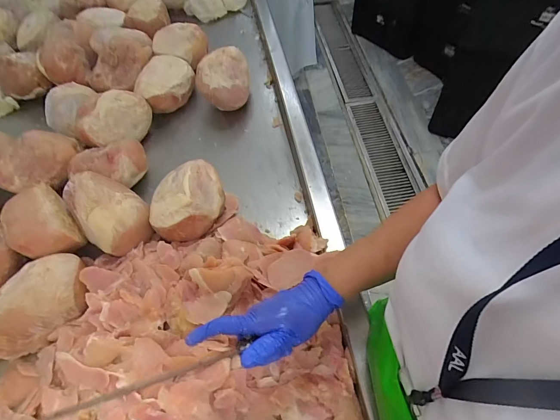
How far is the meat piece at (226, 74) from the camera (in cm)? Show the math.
Opposite edges: (225, 46), (226, 111)
Physical span ≈ 14.3 cm
Span in pixels = √((226 − 225)² + (111 − 46)²) = 65 px
Focal length ≈ 340 px
Distance = focal length × physical span ÷ span in pixels = 340 × 14.3 ÷ 65 = 74.8 cm
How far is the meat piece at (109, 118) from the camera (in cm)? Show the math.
Opposite edges: (76, 118), (152, 118)
Physical span ≈ 16.0 cm
Span in pixels = 152 − 76 = 76 px
Distance = focal length × physical span ÷ span in pixels = 340 × 16.0 ÷ 76 = 71.6 cm
